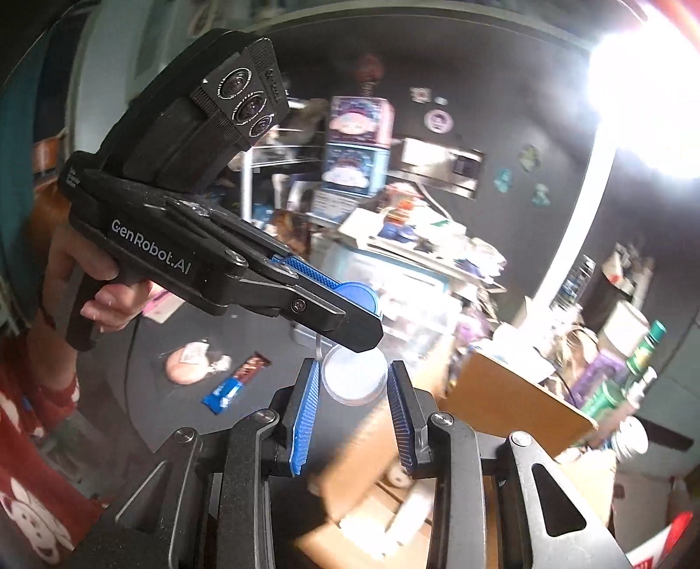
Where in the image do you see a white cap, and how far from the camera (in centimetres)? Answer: (355,379), 11.9cm
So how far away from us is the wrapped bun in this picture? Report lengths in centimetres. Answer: 32.3cm
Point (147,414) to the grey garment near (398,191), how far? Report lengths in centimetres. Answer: Can't see any grey garment
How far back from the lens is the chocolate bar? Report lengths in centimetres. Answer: 33.0cm
